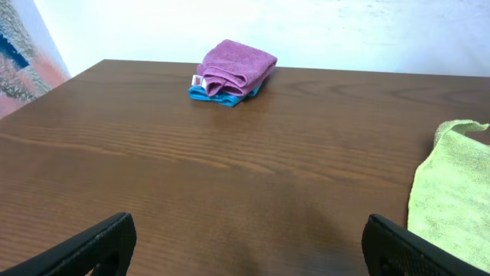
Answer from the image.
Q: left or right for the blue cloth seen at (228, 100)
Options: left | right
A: left
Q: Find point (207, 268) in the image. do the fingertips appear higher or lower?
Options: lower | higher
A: higher
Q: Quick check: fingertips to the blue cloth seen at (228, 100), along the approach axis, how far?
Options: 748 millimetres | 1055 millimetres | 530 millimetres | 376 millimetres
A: 376 millimetres
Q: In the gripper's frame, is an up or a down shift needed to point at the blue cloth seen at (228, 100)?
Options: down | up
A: down
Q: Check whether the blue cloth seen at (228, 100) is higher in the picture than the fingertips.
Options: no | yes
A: yes
